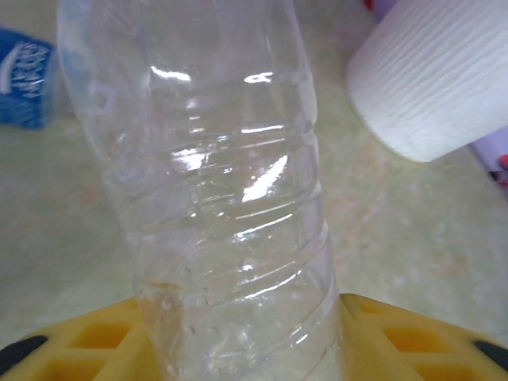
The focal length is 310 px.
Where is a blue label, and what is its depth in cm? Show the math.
Location: (27, 57)
Edge pixels: (28, 36), (28, 128)
Span in pixels = 128 - 36 = 92 px
Actual span ≈ 6.1 cm
Distance = focal length · actual span / span in pixels = 310 · 6.1 / 92 = 20.6 cm
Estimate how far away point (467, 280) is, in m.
0.422
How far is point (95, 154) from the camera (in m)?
0.256
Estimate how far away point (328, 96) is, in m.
0.456
